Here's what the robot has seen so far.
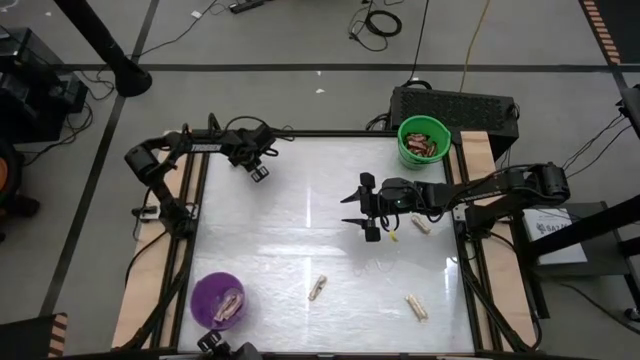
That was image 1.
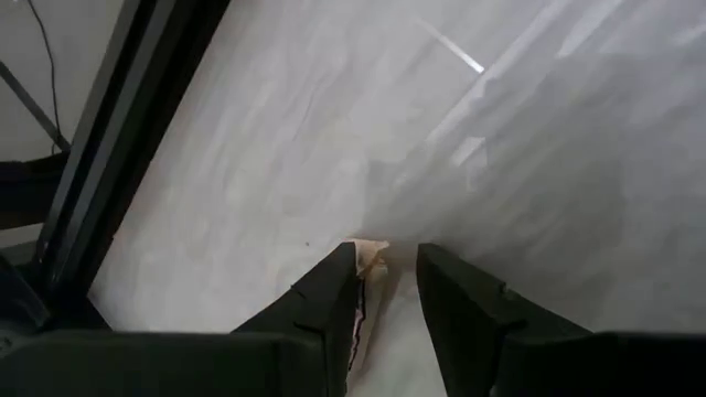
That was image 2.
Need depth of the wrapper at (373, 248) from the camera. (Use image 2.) From the lens, the wrapper at (373, 248) is about 0.109 metres away.
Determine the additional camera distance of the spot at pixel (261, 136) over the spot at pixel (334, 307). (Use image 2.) The depth of the spot at pixel (261, 136) exceeds that of the spot at pixel (334, 307) by 0.054 metres.
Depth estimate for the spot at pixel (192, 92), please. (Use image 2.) The estimated depth of the spot at pixel (192, 92) from the camera is 0.131 metres.
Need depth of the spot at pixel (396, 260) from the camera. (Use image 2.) The z-distance from the camera to the spot at pixel (396, 260) is 0.108 metres.
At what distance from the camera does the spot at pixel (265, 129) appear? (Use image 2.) Measured from the camera, the spot at pixel (265, 129) is 0.120 metres away.
